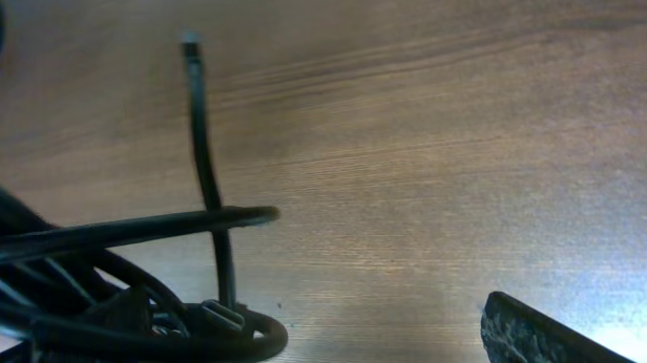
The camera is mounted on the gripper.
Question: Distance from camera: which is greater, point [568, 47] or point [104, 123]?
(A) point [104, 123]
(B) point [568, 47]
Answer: A

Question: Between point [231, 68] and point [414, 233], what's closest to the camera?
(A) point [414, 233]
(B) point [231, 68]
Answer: A

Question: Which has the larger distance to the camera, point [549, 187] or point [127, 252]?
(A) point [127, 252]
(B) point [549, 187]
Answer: A

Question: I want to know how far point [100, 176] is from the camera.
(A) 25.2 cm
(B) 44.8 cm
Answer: B

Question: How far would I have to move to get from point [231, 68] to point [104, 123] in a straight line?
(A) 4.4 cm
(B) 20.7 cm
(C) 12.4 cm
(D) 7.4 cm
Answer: B

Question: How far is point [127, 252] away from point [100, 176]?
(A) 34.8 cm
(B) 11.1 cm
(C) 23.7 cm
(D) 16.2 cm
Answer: B

